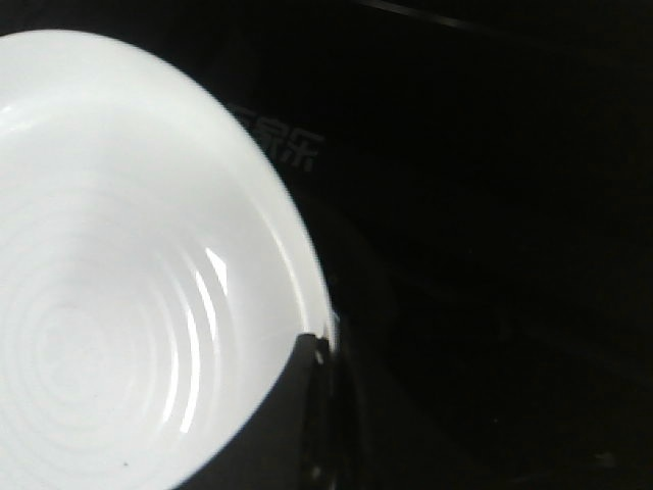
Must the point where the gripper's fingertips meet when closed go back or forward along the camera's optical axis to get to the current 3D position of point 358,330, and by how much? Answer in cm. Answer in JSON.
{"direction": "forward", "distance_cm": 6.1}

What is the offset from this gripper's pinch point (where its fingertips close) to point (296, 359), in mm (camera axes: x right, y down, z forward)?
(-8, -7, -19)

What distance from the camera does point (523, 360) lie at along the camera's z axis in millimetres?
164

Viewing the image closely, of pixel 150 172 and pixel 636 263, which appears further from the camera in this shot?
pixel 636 263

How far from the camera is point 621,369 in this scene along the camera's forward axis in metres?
0.16

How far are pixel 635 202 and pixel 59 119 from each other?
0.17 metres

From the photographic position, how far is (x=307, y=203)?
0.618 ft

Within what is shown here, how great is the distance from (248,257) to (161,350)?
0.03 m

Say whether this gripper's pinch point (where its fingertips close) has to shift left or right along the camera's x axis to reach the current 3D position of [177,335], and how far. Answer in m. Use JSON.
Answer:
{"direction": "left", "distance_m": 0.039}

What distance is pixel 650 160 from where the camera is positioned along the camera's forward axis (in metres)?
0.17

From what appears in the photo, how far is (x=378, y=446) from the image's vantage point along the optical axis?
2.76 inches

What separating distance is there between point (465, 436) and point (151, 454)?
3.87 inches

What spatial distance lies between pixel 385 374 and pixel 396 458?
25 mm

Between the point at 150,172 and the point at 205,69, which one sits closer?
the point at 150,172

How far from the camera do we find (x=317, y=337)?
0.11 meters

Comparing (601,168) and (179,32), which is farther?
(179,32)

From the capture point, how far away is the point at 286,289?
4.59 inches

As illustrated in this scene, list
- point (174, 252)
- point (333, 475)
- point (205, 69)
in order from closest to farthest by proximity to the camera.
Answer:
1. point (333, 475)
2. point (174, 252)
3. point (205, 69)

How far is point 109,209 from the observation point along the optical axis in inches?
4.98

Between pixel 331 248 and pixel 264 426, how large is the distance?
11.0 centimetres

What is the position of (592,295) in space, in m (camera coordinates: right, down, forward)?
(0.086, 0.020, 0.162)

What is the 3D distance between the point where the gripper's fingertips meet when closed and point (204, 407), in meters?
0.03

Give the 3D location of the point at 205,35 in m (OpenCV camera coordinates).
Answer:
(-0.050, -0.084, 0.214)

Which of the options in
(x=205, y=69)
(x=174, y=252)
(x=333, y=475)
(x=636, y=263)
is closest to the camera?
(x=333, y=475)

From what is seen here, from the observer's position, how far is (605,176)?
16.7cm

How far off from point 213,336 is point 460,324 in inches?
3.43

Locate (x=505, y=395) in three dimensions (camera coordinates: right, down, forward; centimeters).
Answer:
(5.9, 5.2, 16.3)
